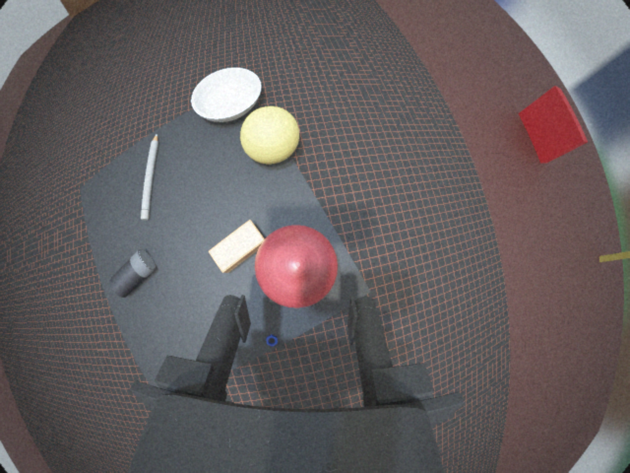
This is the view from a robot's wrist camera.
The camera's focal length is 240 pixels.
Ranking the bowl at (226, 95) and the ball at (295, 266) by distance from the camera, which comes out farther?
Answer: The bowl
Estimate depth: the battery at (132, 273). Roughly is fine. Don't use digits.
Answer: Eighteen centimetres
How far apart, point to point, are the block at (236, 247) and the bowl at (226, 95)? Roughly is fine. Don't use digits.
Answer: Nineteen centimetres
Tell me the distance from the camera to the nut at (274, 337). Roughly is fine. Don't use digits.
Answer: Twenty-one centimetres
